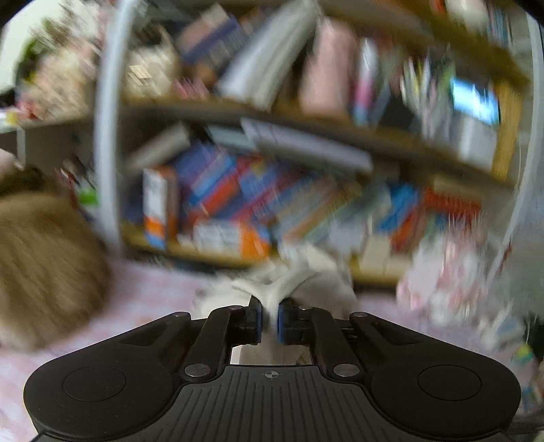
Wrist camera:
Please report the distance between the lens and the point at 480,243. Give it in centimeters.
50.3 cm
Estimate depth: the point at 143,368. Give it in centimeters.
5.5 cm
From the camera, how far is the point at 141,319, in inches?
13.6 in
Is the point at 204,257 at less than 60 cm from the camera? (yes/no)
Yes
